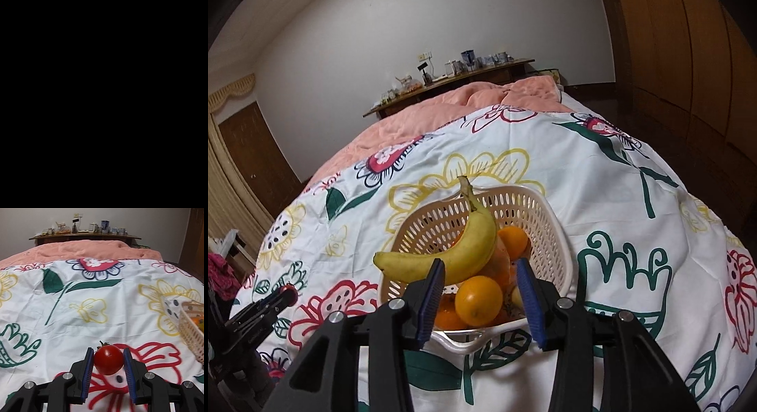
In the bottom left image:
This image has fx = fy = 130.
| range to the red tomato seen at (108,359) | 11 cm |
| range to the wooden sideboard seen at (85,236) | 203 cm |
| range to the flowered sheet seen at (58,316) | 25 cm |
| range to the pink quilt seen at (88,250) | 70 cm |
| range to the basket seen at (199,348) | 18 cm |
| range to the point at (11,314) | 25 cm |
